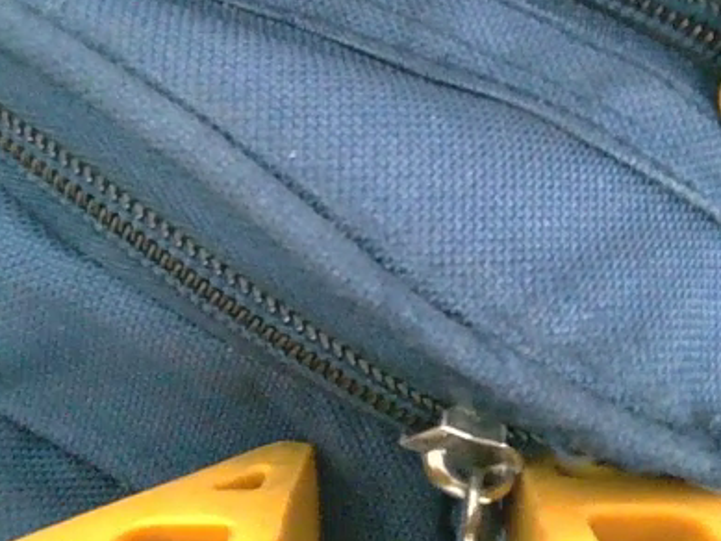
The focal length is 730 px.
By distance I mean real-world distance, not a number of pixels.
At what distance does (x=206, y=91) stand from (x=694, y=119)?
0.176ft

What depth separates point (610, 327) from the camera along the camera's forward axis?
0.234 feet

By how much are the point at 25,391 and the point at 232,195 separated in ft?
0.119

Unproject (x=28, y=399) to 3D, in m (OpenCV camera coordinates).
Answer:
(-0.038, 0.015, 0.086)

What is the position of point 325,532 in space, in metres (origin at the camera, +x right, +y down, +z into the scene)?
(-0.004, 0.030, 0.086)

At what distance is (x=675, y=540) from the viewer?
72 mm

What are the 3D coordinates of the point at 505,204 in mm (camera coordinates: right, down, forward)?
(15, -7, 72)

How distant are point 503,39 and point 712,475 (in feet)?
0.167

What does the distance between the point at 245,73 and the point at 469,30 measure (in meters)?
0.025

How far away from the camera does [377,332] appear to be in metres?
0.073

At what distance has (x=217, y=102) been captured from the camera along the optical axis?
0.074 metres

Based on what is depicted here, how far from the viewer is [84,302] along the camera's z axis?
0.083m

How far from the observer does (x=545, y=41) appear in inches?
3.12

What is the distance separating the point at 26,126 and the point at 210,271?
0.086ft

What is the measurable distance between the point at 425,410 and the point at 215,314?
0.025 meters

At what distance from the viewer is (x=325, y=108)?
0.246 ft

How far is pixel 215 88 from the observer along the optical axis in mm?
74

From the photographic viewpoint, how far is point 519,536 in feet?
0.262
